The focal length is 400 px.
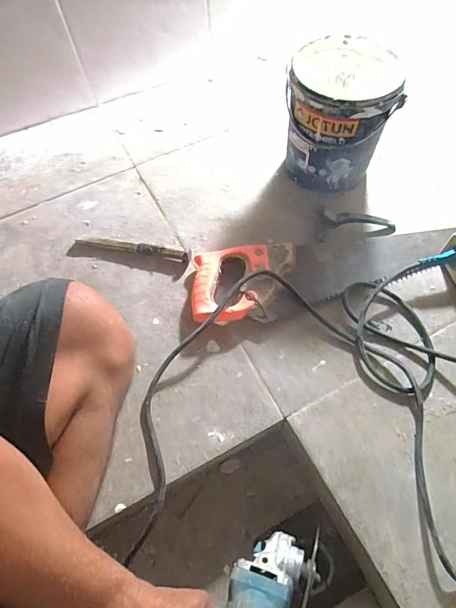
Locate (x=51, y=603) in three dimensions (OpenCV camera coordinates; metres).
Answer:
(-0.137, 0.233, 0.308)

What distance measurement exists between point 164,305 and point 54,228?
0.243 metres

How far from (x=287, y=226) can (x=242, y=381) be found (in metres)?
0.256

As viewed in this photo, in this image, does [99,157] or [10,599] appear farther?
[99,157]

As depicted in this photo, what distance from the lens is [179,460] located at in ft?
1.545

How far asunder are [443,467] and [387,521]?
9.2 centimetres

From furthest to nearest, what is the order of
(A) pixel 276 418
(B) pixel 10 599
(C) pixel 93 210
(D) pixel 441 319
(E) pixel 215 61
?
(E) pixel 215 61 > (C) pixel 93 210 > (D) pixel 441 319 > (A) pixel 276 418 > (B) pixel 10 599

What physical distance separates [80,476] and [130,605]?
0.114 metres

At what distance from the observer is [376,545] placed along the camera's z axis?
1.391ft

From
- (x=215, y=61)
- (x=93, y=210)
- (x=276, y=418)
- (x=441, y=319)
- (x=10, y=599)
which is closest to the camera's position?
(x=10, y=599)

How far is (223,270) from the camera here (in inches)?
22.69

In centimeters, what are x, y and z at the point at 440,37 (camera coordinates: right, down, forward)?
(49.6, -62.3, 92.5)

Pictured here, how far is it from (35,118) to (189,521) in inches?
29.90

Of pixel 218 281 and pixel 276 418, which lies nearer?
pixel 276 418

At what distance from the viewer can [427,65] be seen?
0.965 meters

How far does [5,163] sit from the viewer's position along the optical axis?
723 millimetres

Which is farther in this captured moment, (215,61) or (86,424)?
(215,61)

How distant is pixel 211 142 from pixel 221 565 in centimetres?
67.6

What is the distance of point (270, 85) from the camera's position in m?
0.884

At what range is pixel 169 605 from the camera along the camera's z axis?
35.1cm

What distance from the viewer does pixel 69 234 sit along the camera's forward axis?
64.2 cm

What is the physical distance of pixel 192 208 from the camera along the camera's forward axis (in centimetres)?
66.2

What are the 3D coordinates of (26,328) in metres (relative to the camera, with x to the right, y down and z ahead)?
(-0.183, 0.022, 0.360)
